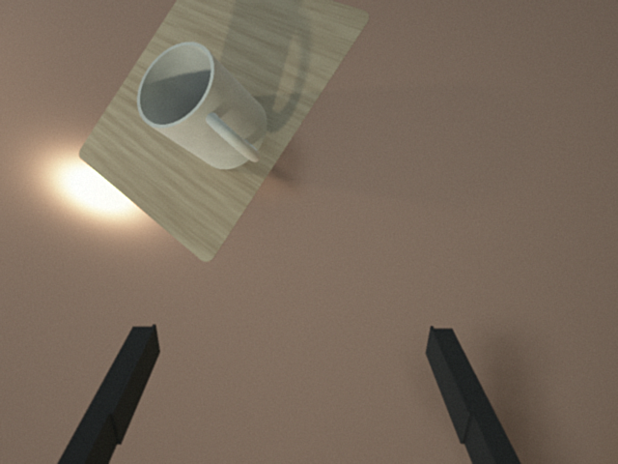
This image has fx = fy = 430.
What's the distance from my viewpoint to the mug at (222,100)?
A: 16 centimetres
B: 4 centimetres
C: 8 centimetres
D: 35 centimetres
D: 35 centimetres
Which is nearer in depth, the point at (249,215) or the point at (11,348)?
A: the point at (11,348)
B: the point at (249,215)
B: the point at (249,215)
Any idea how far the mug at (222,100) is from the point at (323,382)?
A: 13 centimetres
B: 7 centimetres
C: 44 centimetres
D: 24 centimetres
D: 24 centimetres
